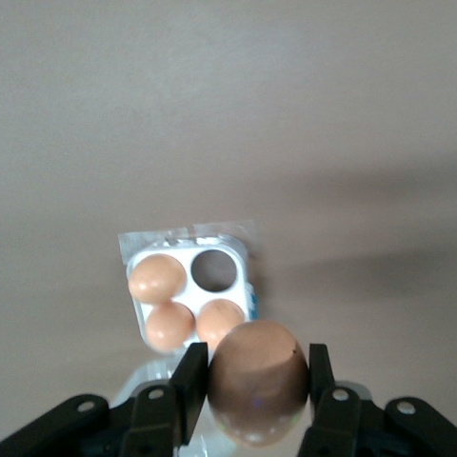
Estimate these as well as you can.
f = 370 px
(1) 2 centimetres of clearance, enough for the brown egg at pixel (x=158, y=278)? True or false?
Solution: False
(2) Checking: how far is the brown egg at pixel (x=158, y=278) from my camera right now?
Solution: Looks like 30.3 centimetres.
